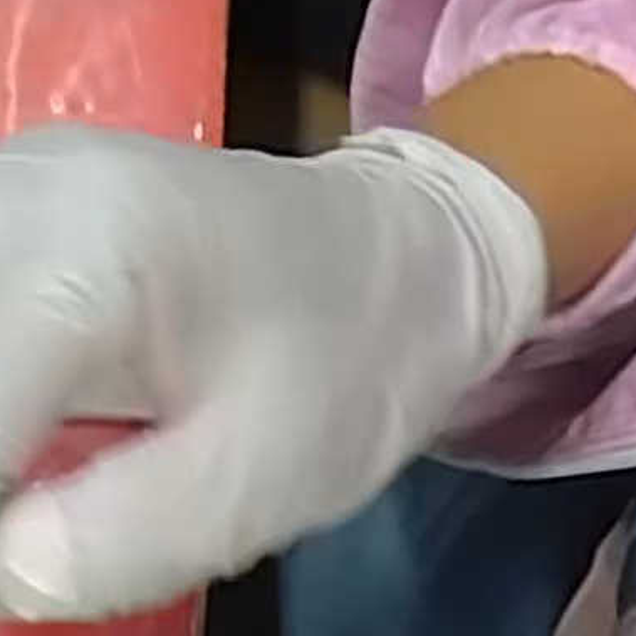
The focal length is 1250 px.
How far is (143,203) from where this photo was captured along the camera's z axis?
0.171 metres

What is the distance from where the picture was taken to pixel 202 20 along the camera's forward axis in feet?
1.147

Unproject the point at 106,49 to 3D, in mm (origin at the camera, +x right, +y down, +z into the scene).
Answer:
(-57, -72, 336)

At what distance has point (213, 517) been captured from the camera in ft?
0.557

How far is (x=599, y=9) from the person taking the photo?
0.269 m

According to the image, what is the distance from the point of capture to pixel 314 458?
0.581 feet

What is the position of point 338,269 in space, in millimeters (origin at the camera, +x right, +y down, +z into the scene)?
(3, -7, 182)

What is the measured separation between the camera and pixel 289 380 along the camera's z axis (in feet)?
0.576

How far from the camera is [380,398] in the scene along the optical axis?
0.185 m

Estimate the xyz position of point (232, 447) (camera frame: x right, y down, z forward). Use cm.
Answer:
(-1.2, 1.8, 17.1)

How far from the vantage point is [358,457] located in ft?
0.599

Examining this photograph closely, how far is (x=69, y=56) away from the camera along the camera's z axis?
332 millimetres
